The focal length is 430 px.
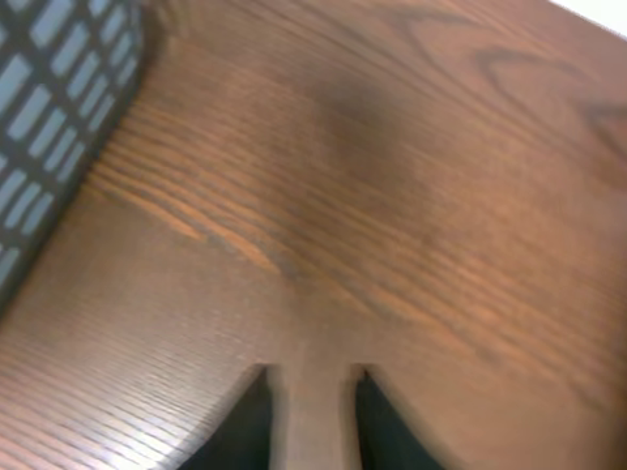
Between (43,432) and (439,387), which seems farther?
(439,387)

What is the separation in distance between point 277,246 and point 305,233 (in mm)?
23

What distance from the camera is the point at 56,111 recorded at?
0.689ft

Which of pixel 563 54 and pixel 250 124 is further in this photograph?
pixel 563 54

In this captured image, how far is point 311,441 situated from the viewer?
291mm

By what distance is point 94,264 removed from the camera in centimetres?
29.3

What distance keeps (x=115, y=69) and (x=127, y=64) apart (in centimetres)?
1.8

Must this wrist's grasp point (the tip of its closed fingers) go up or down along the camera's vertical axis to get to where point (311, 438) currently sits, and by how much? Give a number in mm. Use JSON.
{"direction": "down", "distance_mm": 106}

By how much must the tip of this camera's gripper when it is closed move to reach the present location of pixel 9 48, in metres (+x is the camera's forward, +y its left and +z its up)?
(0.065, 0.115, 0.105)

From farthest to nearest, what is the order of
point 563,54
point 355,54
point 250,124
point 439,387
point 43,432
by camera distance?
point 563,54, point 355,54, point 250,124, point 439,387, point 43,432

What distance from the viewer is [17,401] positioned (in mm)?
268

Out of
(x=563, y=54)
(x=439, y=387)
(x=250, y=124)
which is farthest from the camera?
(x=563, y=54)

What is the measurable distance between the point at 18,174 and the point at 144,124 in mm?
130

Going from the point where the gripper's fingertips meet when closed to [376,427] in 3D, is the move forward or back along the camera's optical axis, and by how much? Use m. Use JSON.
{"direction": "back", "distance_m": 0.024}

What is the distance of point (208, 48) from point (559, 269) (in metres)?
0.340

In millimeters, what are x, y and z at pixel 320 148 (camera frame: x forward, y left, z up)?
(339, -6, 69)

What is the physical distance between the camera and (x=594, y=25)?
41.6 centimetres

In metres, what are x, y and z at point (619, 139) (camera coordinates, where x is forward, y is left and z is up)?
(0.389, -0.283, 0.089)

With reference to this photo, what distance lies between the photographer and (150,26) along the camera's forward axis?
1.112 ft

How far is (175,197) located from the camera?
12.28 inches

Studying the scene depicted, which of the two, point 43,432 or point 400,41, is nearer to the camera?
point 43,432

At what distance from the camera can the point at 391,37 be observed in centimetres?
37.4

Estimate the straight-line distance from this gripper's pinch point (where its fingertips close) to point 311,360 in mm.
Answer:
215

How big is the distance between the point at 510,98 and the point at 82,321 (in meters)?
0.390

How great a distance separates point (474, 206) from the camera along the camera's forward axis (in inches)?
13.78

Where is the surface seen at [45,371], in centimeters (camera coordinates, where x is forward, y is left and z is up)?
(27.4, 17.5, -8.9)

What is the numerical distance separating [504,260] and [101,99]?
1.031 feet
